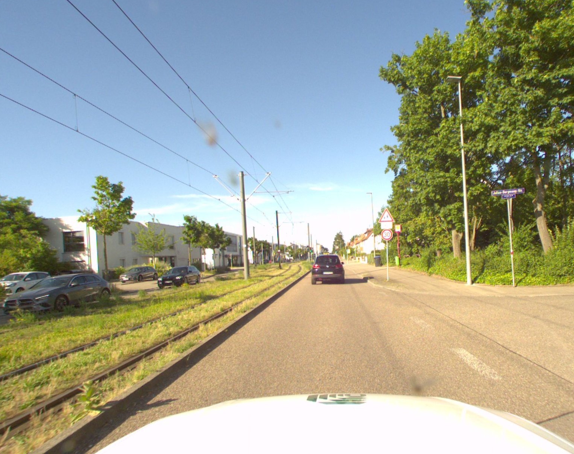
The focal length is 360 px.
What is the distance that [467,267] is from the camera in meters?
14.4

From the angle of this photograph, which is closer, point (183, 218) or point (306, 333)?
point (306, 333)

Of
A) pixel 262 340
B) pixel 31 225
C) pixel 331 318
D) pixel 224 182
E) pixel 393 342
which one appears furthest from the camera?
pixel 31 225

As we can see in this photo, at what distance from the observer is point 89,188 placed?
23.9m

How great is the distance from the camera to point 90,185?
23.8 m

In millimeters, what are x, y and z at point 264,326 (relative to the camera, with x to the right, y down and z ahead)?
(-460, 2242, 8229)

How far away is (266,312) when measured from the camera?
33.4 feet

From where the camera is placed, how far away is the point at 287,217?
45046 mm

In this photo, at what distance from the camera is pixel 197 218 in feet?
129

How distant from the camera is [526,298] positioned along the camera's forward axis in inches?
408

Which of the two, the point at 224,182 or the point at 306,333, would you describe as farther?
the point at 224,182

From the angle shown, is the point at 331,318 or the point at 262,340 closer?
the point at 262,340

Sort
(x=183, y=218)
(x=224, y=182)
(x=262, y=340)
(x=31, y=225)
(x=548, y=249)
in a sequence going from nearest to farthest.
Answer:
1. (x=262, y=340)
2. (x=548, y=249)
3. (x=224, y=182)
4. (x=183, y=218)
5. (x=31, y=225)

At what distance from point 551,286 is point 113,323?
47.0 ft

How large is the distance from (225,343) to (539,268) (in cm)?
1328

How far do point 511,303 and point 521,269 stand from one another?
540 cm

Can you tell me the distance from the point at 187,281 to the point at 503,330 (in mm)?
23633

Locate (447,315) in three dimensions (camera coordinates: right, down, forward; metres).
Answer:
(4.06, 2.18, 8.53)

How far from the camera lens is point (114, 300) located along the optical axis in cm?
1512

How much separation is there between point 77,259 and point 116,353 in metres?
43.3

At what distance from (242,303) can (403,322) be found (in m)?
5.25

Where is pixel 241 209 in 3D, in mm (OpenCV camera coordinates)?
(-2811, -1062, 24537)

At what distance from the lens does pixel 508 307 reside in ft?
29.3
